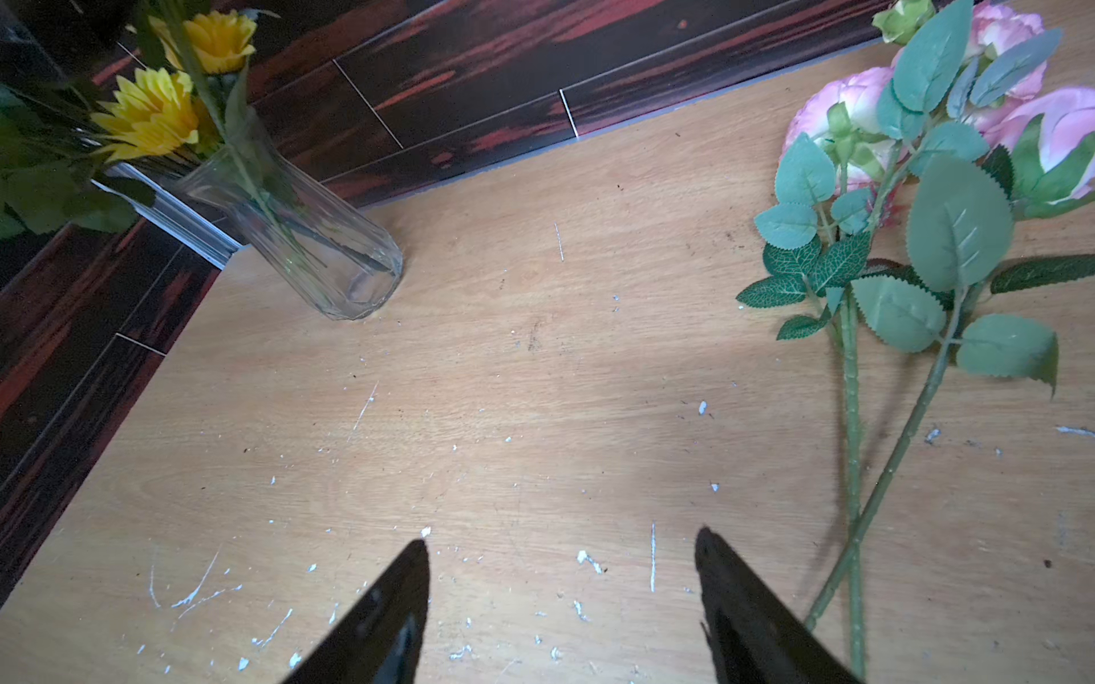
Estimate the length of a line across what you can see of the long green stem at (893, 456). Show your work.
Real size ≈ 15.4 cm
Opposite edges: (816, 623), (960, 314)
Apparent size = √((960 − 816)² + (623 − 314)²) = 341 px
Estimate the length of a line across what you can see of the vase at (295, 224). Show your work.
Real size ≈ 8.4 cm
Opposite edges: (265, 258), (328, 189)
Apparent size = √((328 − 265)² + (258 − 189)²) = 93 px
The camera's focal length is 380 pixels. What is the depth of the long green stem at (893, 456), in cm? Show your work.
Depth = focal length × real size / apparent size = 380 × 15.4 / 341 = 17.2 cm
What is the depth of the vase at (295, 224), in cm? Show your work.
Depth = focal length × real size / apparent size = 380 × 8.4 / 93 = 34.3 cm
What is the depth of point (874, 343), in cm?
22.6
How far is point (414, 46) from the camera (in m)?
0.407
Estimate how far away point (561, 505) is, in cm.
24.8
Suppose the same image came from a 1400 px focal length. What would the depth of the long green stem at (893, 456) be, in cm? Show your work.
Depth = focal length × real size / apparent size = 1400 × 15.4 / 341 = 63.2 cm
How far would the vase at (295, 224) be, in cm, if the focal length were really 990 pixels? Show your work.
Depth = focal length × real size / apparent size = 990 × 8.4 / 93 = 89.4 cm
